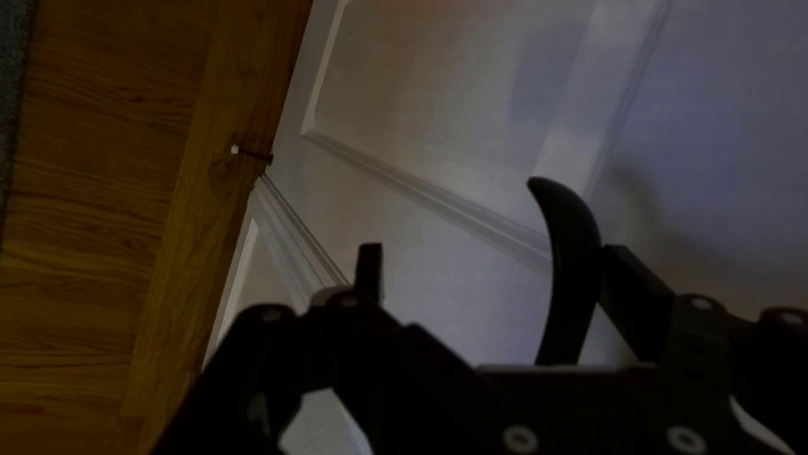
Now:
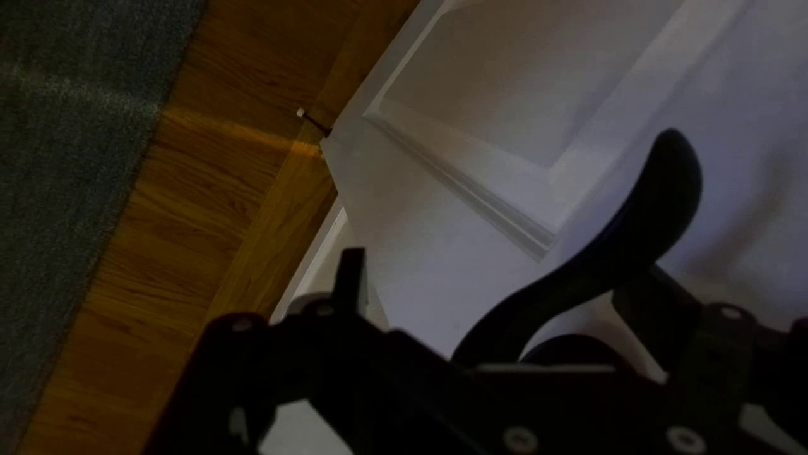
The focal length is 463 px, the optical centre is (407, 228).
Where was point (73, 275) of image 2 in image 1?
out of view
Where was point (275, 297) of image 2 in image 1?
[204, 333]
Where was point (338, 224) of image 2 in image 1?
[251, 240]
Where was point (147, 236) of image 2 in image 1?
[33, 301]
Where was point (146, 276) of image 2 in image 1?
[44, 346]
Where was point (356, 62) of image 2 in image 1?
[231, 58]
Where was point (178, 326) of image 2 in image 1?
[100, 391]
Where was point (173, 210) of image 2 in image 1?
[57, 265]
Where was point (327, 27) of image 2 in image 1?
[187, 25]
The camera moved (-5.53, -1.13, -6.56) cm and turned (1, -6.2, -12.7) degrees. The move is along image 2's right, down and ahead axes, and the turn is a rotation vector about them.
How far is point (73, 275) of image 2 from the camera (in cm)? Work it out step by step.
In image 1: out of view, so can't triangulate
Estimated depth ≈ 99.1 cm
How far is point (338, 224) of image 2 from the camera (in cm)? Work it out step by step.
In image 1: (251, 240)
Lens distortion: small
With the camera's turn undone = (251, 240) rotated by (-1, 6.2, 12.7) degrees = (305, 219)
Disparity in x = 305 − 338 = -33 px
Pixels from centre = 305 − 407 = -102 px
Depth = (focal length × move right − pixels from centre × move ahead) / disparity = (463 × (-5.53) − (-102) × (-6.56)) / (-33) = (-2560.39 − 669.12) / (-33) = -3229.51 / (-33) = 97.9 cm
